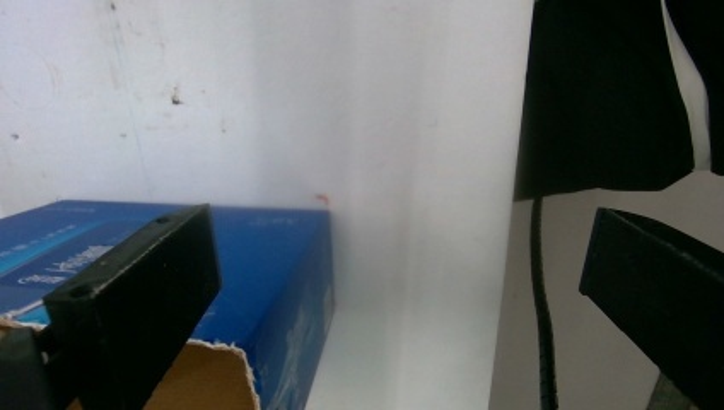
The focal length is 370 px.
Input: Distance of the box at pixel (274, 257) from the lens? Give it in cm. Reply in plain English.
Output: The depth is 22.4 centimeters.
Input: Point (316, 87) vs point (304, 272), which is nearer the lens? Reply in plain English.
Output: Point (304, 272) is closer.
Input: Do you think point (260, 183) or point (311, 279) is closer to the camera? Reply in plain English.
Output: It looks like point (311, 279) is nearer.
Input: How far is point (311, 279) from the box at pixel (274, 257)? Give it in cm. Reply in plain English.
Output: My estimate is 3.4 centimeters.
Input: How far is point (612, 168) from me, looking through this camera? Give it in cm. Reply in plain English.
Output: The depth is 35.9 centimeters.
